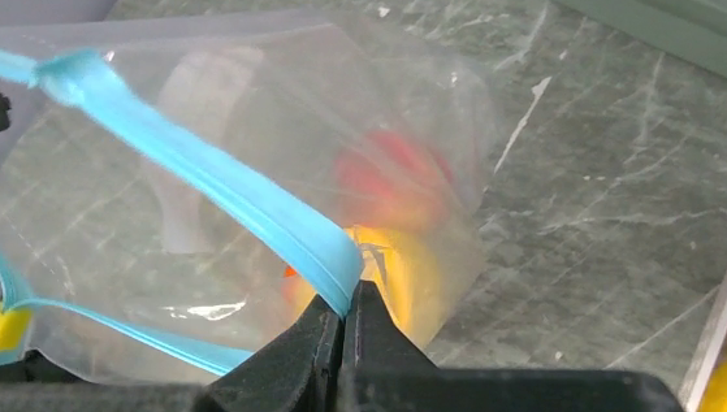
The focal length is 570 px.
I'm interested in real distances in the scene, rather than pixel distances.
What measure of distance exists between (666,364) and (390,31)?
1.219 ft

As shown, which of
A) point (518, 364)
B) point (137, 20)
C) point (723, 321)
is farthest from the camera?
point (137, 20)

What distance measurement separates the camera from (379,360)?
0.286ft

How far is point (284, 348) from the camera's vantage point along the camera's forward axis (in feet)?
0.307

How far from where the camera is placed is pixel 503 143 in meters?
0.485

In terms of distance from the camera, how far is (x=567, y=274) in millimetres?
437

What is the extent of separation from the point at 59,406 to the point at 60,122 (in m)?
0.698

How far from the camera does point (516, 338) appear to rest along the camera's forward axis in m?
0.433

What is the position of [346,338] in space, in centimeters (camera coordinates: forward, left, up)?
(10.1, 0.3, -2.4)

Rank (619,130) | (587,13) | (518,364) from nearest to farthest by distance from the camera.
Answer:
(518,364), (619,130), (587,13)

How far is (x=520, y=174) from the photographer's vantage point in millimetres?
473

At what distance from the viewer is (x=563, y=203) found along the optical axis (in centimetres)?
45.5

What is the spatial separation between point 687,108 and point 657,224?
0.101 meters

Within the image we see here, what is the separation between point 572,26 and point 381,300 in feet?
1.501

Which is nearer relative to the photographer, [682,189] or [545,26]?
[682,189]

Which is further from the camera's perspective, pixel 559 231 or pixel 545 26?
pixel 545 26

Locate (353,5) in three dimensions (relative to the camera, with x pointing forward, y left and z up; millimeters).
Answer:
(577, 10, 203)

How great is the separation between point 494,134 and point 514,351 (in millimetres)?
180

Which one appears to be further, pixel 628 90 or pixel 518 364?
pixel 628 90

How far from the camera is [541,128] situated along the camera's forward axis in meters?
0.480

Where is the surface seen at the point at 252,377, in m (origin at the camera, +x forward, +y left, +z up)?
(0.080, 0.016, -0.025)

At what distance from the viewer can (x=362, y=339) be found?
0.317ft

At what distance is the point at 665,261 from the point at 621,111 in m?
0.130
